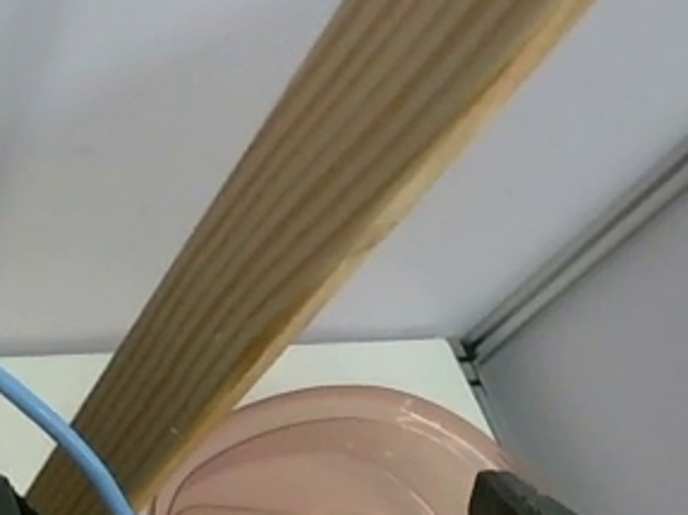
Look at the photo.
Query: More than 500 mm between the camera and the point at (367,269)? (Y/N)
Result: Y
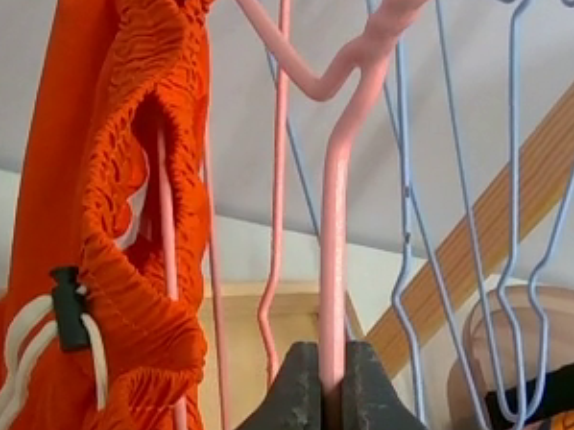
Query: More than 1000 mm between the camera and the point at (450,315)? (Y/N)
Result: N
